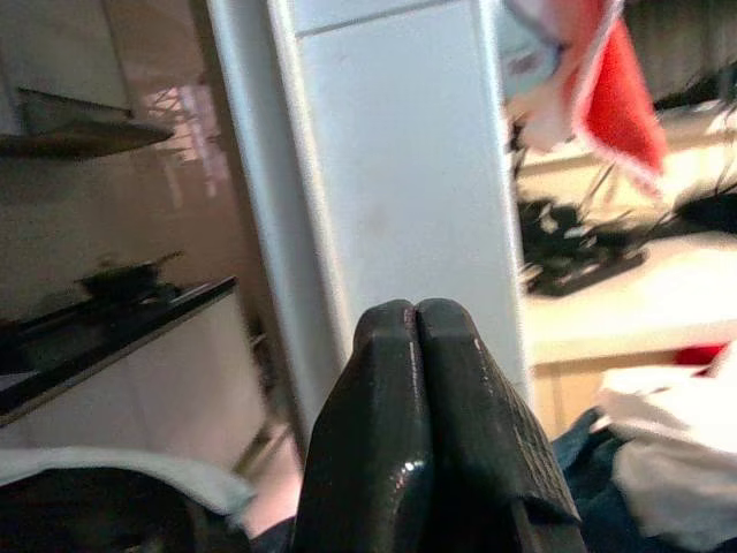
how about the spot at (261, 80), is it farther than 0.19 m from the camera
Yes

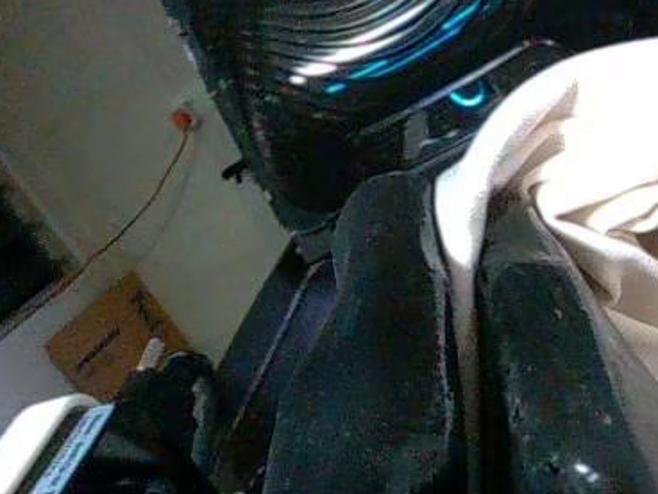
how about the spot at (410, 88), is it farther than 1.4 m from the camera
No

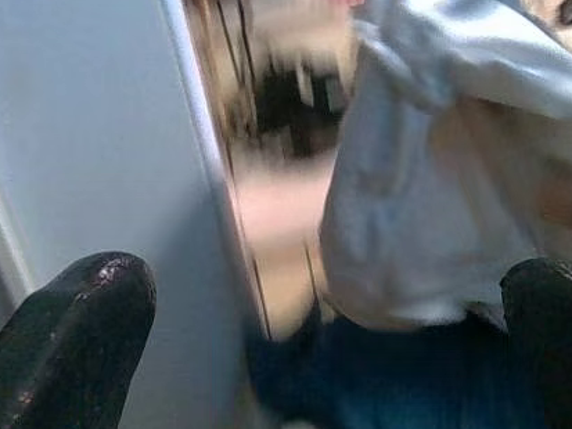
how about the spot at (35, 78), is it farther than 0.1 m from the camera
Yes

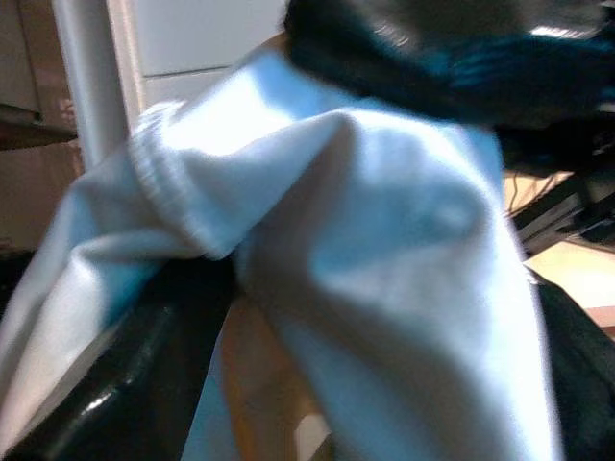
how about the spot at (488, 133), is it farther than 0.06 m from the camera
Yes

